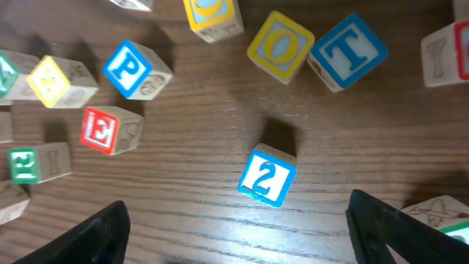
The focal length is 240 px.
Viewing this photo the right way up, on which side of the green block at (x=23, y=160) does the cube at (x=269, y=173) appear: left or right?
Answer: right
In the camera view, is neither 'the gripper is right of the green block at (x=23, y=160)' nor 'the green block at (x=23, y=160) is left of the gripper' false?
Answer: yes
